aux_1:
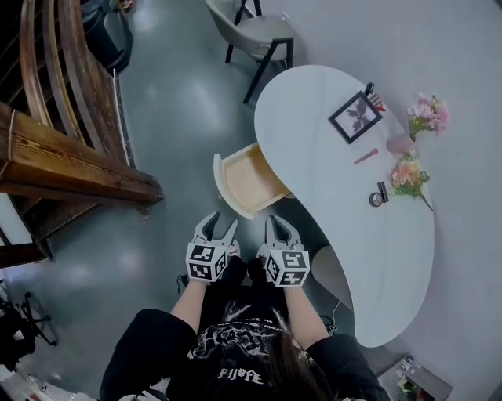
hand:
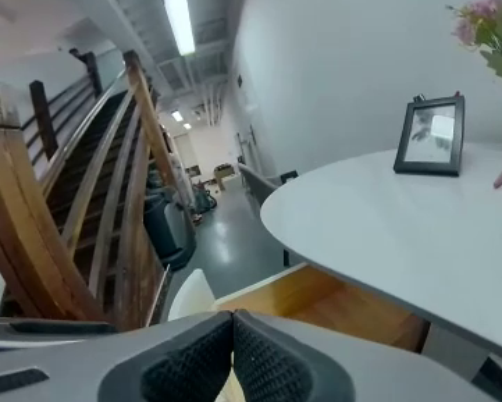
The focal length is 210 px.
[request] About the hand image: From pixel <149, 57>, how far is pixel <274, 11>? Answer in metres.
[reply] 2.20 m
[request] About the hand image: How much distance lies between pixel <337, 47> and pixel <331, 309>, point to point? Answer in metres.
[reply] 1.08 m
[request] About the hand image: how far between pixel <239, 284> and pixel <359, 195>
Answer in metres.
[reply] 1.35 m
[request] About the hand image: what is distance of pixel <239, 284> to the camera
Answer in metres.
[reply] 1.49 m
